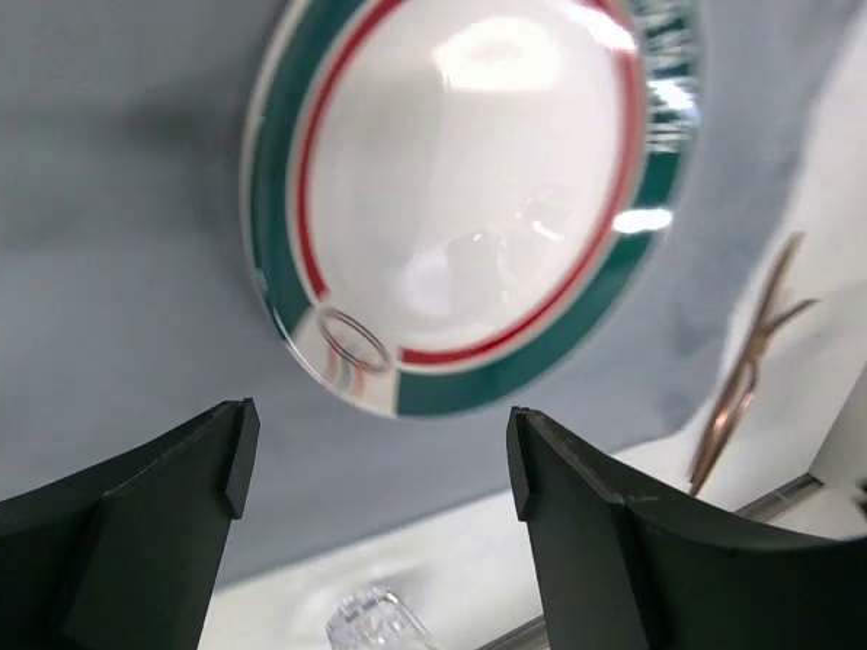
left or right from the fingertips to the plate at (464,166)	Right.
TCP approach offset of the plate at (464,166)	113mm.
